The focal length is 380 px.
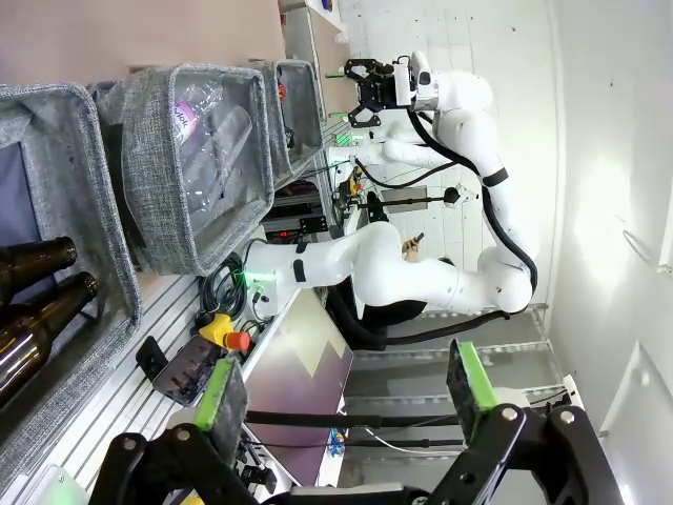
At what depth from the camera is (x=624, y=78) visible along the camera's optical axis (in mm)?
1698

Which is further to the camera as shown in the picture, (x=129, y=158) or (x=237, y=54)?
(x=237, y=54)

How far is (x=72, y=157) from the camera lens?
0.897 feet

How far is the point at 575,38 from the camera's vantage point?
219.7cm

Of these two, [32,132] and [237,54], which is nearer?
[32,132]

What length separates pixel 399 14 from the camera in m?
2.86

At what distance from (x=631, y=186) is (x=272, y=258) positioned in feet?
7.63

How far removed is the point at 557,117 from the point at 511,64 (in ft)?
2.12

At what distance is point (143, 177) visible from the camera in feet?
1.06

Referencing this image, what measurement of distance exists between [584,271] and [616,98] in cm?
156.9

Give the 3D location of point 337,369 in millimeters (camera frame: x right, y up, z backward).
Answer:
(0, -378, -1253)

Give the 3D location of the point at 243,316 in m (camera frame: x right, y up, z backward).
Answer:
(-0.234, -0.143, -0.920)

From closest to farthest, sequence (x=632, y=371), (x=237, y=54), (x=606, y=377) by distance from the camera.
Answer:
(x=237, y=54)
(x=632, y=371)
(x=606, y=377)

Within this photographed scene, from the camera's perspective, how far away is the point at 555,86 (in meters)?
2.79

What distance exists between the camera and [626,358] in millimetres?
2107

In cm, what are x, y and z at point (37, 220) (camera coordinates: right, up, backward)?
(-25.9, 3.3, -25.4)

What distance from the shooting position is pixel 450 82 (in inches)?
26.96

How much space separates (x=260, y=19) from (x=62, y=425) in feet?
2.85

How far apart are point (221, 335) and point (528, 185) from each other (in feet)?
11.24

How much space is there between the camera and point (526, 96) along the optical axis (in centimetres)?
291.6

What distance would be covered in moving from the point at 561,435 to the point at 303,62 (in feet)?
2.81

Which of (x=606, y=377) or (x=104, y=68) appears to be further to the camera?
(x=606, y=377)

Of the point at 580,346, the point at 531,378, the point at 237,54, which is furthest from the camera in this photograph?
the point at 531,378
